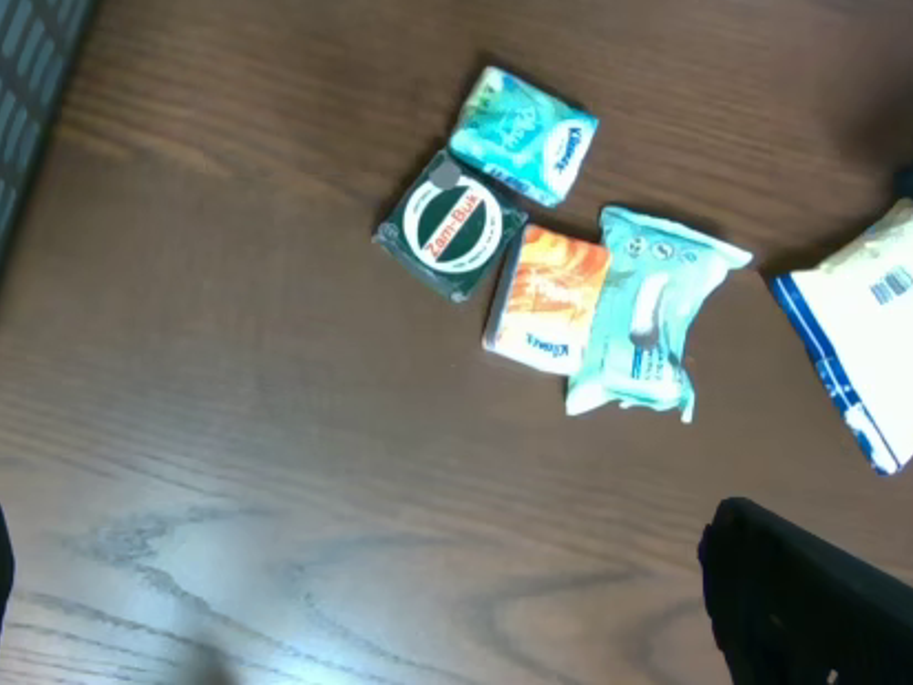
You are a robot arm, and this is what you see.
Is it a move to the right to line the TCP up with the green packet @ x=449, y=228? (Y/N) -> Y
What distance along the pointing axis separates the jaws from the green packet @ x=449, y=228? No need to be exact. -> That'd be 0.31 metres.
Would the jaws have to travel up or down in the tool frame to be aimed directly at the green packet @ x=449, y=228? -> Go down.
